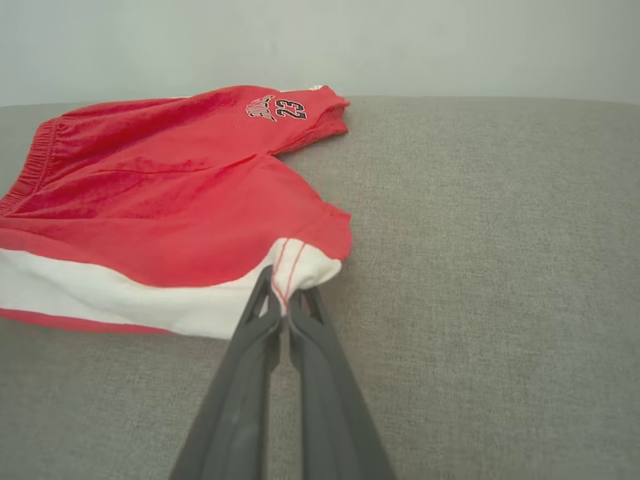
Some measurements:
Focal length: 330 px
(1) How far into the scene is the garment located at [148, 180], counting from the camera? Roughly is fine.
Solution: 29 centimeters.
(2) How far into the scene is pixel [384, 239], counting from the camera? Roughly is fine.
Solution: 24 centimeters.
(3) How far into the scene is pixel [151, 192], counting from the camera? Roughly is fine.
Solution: 27 centimeters.
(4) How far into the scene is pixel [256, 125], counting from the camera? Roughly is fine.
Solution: 32 centimeters.
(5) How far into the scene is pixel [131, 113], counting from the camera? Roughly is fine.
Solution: 33 centimeters.
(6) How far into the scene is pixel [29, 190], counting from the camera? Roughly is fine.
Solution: 27 centimeters.
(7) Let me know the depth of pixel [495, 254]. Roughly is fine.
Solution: 22 centimeters.
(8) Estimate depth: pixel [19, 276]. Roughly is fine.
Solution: 18 centimeters.
